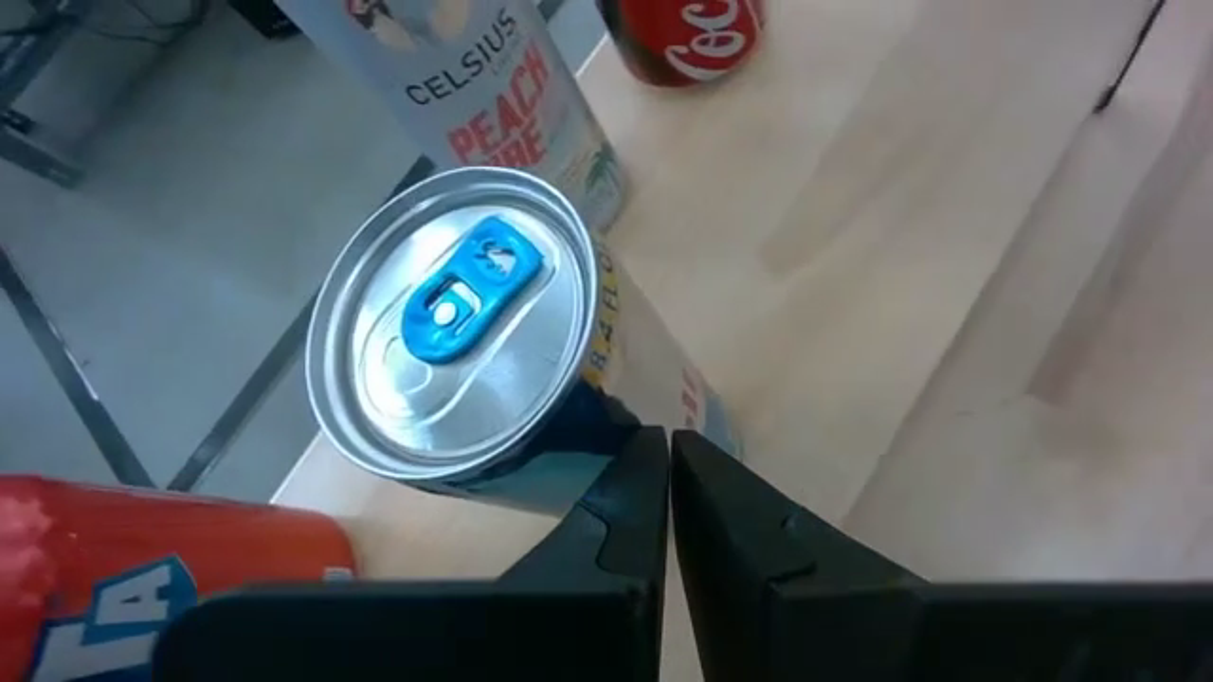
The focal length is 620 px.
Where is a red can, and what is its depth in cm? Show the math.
Pixel: (685, 38)
Endpoints: (616, 43), (757, 43)
Size in the image = 757 - 616 = 141 px
Real size ≈ 5.6 cm
Distance = focal length × real size / size in the image = 620 × 5.6 / 141 = 24.6 cm
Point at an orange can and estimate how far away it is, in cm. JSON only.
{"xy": [116, 552], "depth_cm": 15.6}
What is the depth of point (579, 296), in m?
0.092
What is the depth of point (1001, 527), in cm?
20.9
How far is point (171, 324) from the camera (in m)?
1.680
